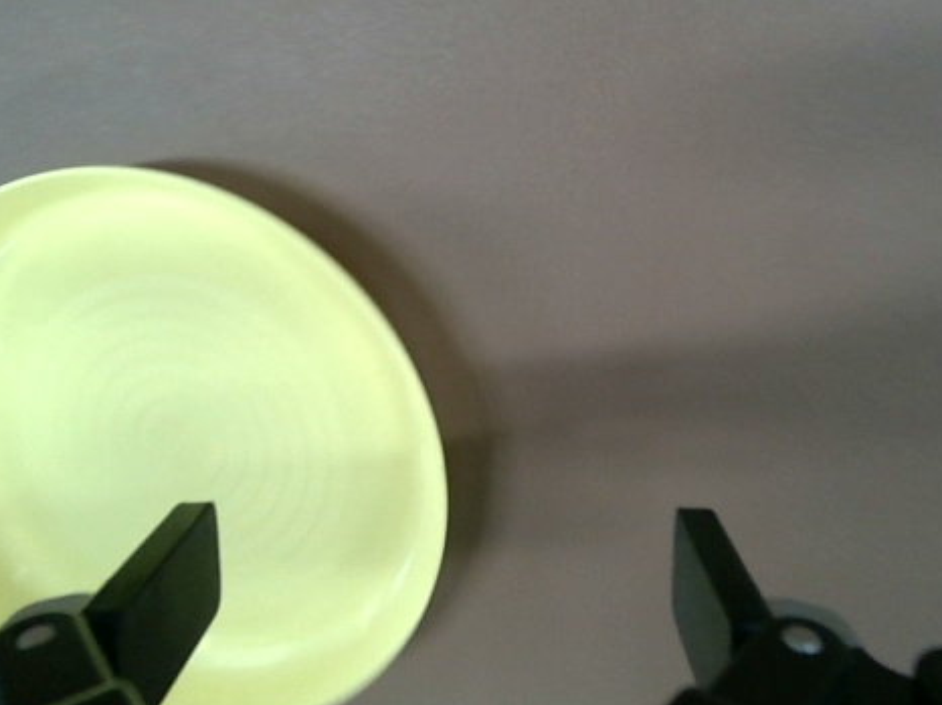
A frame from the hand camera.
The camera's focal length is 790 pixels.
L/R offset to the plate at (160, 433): left by 9.7 centimeters
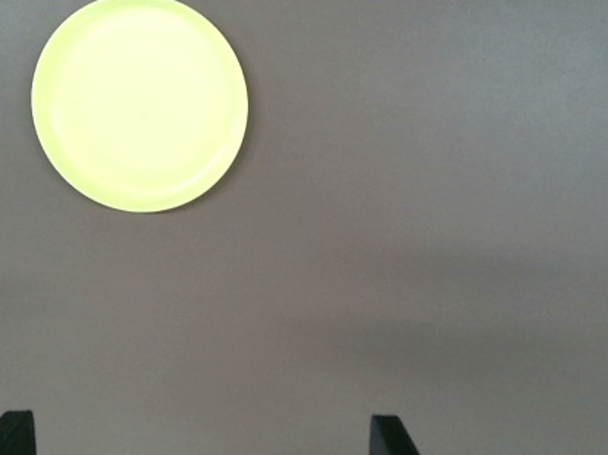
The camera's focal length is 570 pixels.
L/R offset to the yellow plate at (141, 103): left by 7.8 centimeters
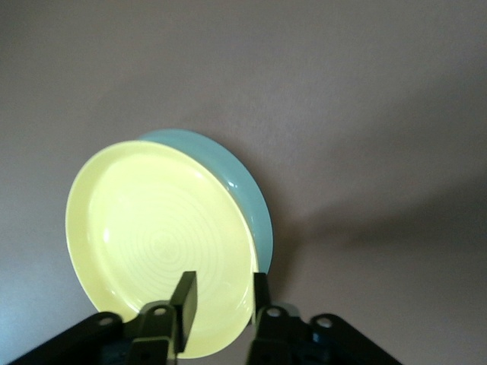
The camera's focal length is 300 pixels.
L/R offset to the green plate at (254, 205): right by 1.8 centimeters
